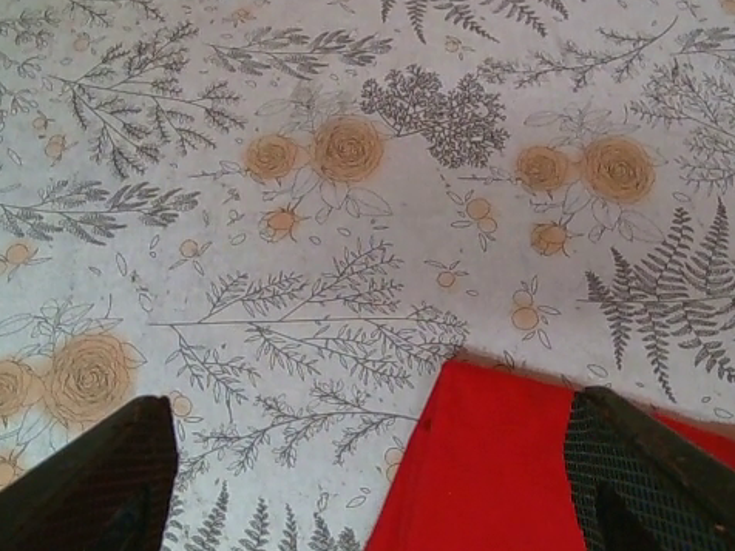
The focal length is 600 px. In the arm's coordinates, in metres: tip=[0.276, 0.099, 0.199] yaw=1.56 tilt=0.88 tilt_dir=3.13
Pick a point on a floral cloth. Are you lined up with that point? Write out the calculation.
Floral cloth: pixel (250, 130)
Spot straight below the gripper: (372, 458)
Offset right in the image ~ -0.063 m
Offset up in the image ~ 0.168 m
Image right, in the arm's axes = (cos(yaw), sin(yaw)) = (cos(1.56), sin(1.56)) = (0.011, 1.000)
Image up, in the arm's axes = (-sin(yaw), cos(yaw)) = (-1.000, 0.011)
Move = offset right * image right + offset up * image up = -0.063 * (0.011, 1.000) + 0.168 * (-1.000, 0.011) = (-0.169, -0.061) m
Target = tip + move = (0.276, 0.099) + (-0.169, -0.061) = (0.107, 0.038) m
Length of the move = sqrt((-0.169)**2 + (-0.061)**2) = 0.180 m
Lined up (within 0.02 m)? 0.180 >= 0.02, so no
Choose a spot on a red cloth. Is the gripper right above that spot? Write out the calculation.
Red cloth: pixel (476, 511)
Spot straight below the gripper: (372, 458)
Offset right in the image ~ 0.043 m
Offset up in the image ~ -0.023 m
Image right, in the arm's axes = (cos(yaw), sin(yaw)) = (cos(1.56), sin(1.56)) = (0.011, 1.000)
Image up, in the arm's axes = (-sin(yaw), cos(yaw)) = (-1.000, 0.011)
Move = offset right * image right + offset up * image up = 0.043 * (0.011, 1.000) + (-0.023) * (-1.000, 0.011) = (0.023, 0.043) m
Target = tip + move = (0.276, 0.099) + (0.023, 0.043) = (0.299, 0.142) m
Length of the move = sqrt(0.023**2 + 0.043**2) = 0.049 m
Lined up (within 0.02 m)? 0.049 >= 0.02, so no
